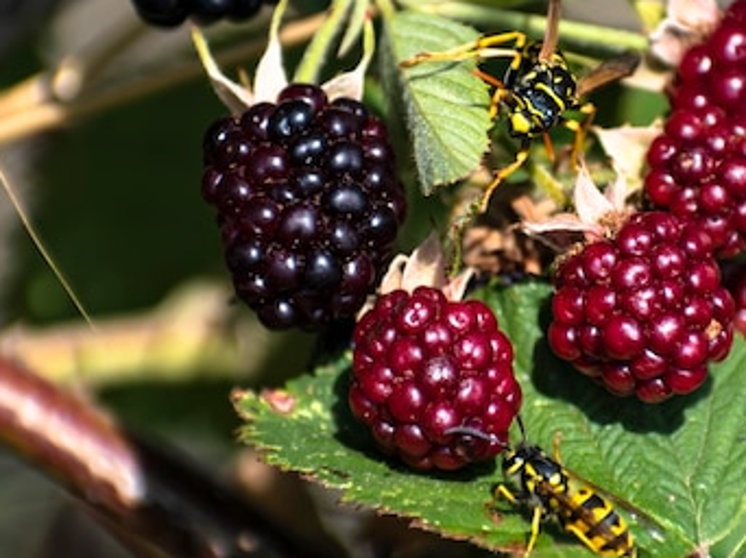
The surface at (583, 447) from the sunlit leaf at (441, 99), distance, in centimeters? No need to be exact. Answer in JSON. Answer: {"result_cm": 3}
Say the depth of the surface at (583, 447). Use centimeters. No need to be exact. Answer in JSON. Answer: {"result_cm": 23}
Need depth of the green leaf at (559, 406) from the camera. Use centimeters. No need to be exact. Answer in JSON. Answer: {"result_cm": 23}
Depth check: is the surface at (86, 75) in front of the yellow and black wasp at (535, 83) from the camera's point of view? Answer in JSON. Answer: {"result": false}
